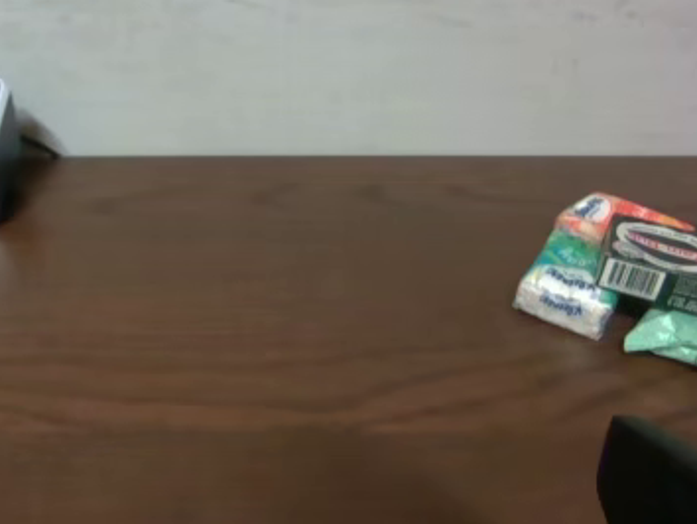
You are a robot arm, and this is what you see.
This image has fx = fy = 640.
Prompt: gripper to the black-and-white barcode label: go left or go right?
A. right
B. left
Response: A

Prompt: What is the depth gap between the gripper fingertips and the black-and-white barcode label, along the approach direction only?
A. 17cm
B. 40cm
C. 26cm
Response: C

